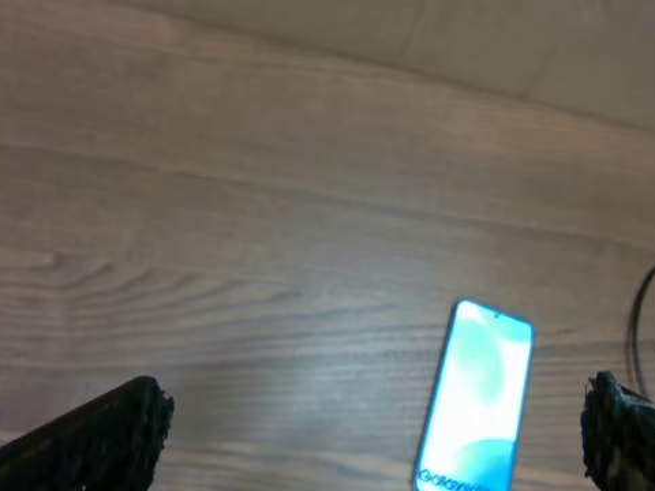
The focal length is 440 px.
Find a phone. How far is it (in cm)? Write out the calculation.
Location: (467, 457)
Endpoints: (434, 393), (521, 411)
Size in the image = sqrt((521 - 434)**2 + (411 - 393)**2) = 89 px
Physical size ~ 7.7 cm
Depth = focal length * physical size / size in the image = 440 * 7.7 / 89 = 38.1 cm
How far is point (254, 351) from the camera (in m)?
0.35
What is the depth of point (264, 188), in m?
0.40
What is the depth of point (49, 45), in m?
0.40
